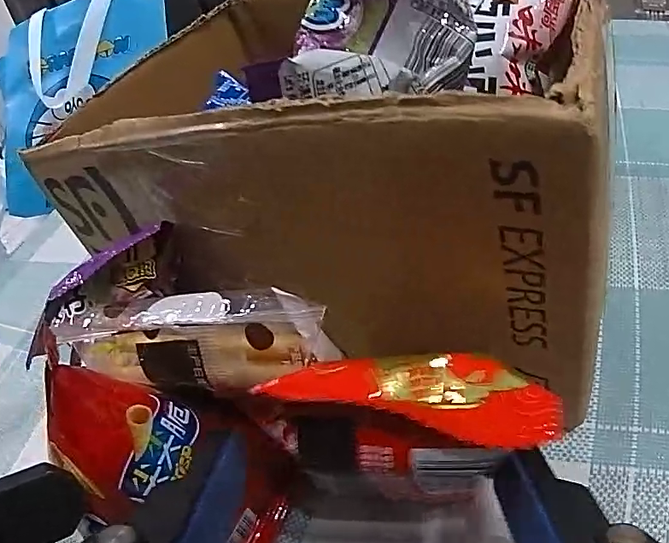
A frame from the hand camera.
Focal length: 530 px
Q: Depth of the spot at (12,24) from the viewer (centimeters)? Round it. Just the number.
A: 246
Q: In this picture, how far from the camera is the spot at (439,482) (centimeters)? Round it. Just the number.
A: 11
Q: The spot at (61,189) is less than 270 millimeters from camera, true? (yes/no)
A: Yes.
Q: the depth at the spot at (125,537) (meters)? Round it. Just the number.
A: 0.07
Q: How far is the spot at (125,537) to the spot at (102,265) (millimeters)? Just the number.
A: 105
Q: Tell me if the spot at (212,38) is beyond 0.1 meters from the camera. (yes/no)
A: Yes.
